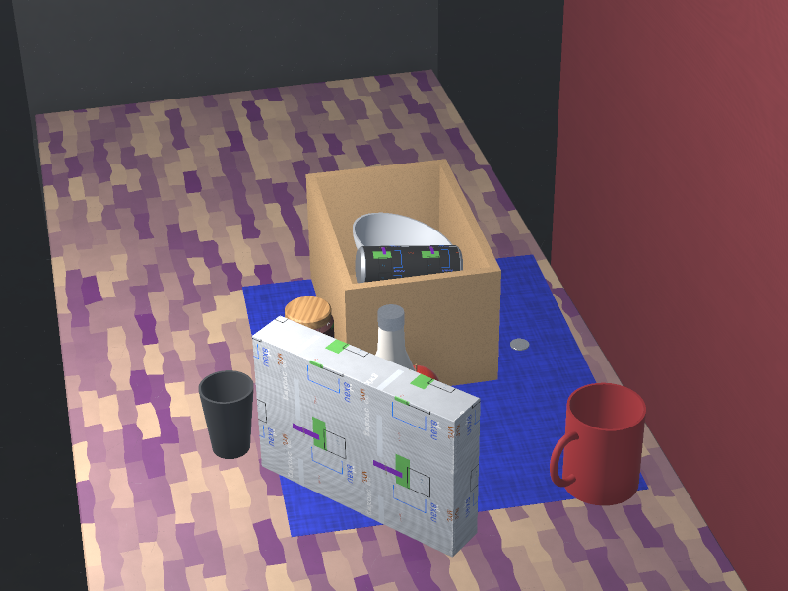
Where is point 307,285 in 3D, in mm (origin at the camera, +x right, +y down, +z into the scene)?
(-124, -15, 2265)

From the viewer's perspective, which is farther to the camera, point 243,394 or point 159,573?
point 243,394

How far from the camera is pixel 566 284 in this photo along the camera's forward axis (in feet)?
10.148

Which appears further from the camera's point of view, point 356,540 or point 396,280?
point 396,280

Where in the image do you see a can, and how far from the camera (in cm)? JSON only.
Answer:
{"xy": [405, 261], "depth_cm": 202.3}

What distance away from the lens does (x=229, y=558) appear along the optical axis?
5.883 ft

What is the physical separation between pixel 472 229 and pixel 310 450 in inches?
15.55

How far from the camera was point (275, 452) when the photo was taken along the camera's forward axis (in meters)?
1.897

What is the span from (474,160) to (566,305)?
1.452 ft

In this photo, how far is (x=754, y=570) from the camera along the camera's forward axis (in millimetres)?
2370

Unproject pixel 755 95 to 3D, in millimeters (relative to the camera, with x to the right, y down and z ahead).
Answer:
(490, -272, 2137)

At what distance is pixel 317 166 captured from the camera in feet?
8.390

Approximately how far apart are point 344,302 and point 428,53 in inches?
39.07

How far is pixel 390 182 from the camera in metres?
2.210

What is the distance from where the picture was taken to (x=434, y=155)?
8.486ft

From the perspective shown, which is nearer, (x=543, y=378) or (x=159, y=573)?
(x=159, y=573)

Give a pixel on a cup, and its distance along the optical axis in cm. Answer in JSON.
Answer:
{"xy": [228, 412], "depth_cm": 188.9}

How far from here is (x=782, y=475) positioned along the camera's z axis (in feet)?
7.287

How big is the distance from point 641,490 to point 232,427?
497mm
